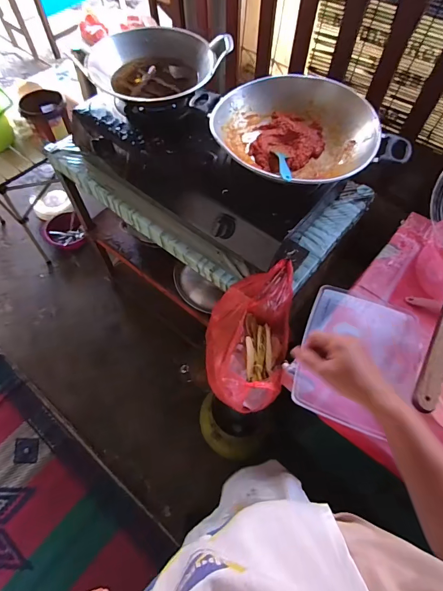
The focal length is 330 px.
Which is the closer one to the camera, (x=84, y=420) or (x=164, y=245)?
(x=164, y=245)

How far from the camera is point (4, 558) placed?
1.04m

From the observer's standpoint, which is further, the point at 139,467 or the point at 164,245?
the point at 139,467

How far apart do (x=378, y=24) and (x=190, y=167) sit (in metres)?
0.92

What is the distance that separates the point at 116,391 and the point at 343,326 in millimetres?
979

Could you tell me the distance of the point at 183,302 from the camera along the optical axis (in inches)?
43.50

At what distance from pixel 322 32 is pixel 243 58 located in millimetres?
452

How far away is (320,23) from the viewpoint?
47.60 inches

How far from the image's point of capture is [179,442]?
1.20m

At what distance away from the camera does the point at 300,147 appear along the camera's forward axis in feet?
2.54

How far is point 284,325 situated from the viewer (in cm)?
74.5

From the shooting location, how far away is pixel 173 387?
1.28 meters

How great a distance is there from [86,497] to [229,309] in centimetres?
89.6

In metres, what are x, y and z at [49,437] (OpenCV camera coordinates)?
(-0.647, 0.533, 1.211)

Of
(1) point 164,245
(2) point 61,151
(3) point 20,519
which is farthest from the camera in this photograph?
(3) point 20,519

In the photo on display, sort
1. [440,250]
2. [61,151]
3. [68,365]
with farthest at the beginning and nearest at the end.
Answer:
[68,365] > [61,151] > [440,250]

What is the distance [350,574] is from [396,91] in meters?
1.47

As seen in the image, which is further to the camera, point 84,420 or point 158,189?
point 84,420

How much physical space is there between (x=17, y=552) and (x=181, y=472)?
0.58 meters

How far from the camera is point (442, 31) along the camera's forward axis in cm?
100.4

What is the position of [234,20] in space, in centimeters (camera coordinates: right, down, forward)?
(4.8, -104.3, 124.3)

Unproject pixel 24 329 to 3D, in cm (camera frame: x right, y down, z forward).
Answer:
(-86.4, 15.0, 140.9)

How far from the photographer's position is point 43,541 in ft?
3.52
